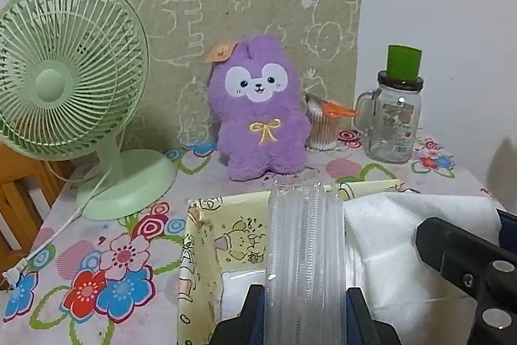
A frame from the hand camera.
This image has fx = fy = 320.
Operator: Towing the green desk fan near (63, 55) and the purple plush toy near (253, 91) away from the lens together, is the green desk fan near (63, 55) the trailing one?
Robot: yes
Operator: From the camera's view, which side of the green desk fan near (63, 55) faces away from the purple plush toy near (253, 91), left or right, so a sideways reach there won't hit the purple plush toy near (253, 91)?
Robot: left
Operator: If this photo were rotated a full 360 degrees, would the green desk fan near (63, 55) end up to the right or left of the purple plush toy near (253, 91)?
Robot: left
